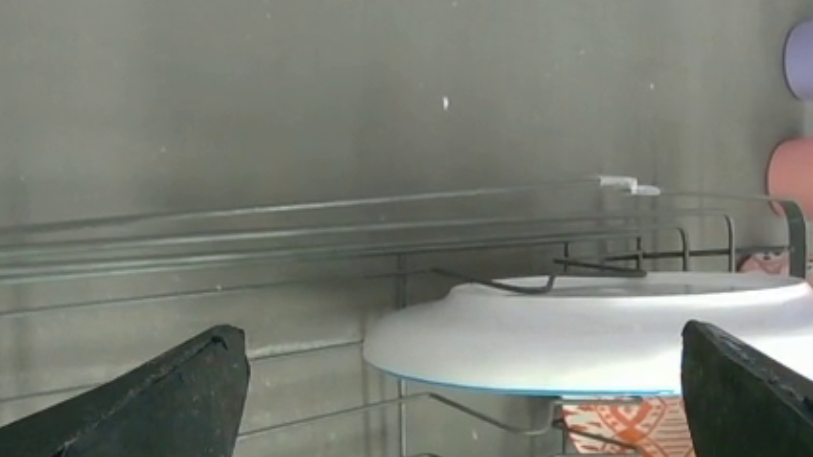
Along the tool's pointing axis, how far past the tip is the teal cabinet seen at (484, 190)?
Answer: I can't answer that: there isn't a teal cabinet in the photo.
